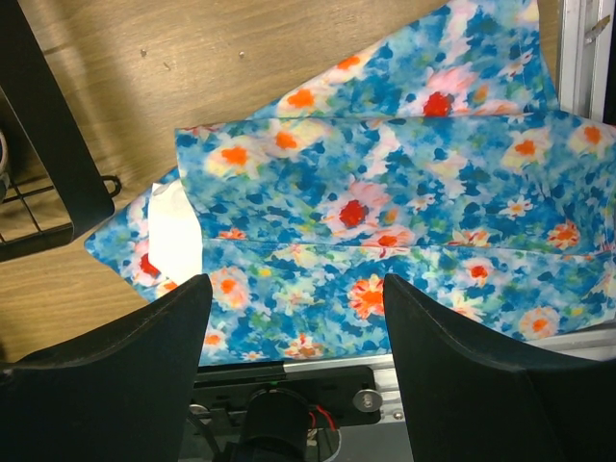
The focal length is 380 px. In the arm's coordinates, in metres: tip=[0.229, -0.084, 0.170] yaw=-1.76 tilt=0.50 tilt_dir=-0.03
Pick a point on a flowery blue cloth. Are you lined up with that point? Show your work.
Flowery blue cloth: at (353, 182)
Spot straight below the gripper: (317, 192)
Gap right in the picture ≈ 0.027 m
Gap up in the picture ≈ 0.004 m
Picture right, in the arm's axes = (cos(yaw), sin(yaw)) = (cos(-1.76), sin(-1.76)) = (-0.188, -0.982)
Picture up, in the arm's axes = (-sin(yaw), cos(yaw)) = (0.982, -0.188)
Move = gap right × picture right + gap up × picture up = 0.027 × (-0.188, -0.982) + 0.004 × (0.982, -0.188) = (-0.001, -0.027) m
Goal = tip + move = (0.229, -0.084) + (-0.001, -0.027) = (0.228, -0.111) m
Length of the move = √((-0.001)² + (-0.027)²) = 0.027 m
Lined up (within 0.02 m)? 0.027 ≥ 0.02, so no
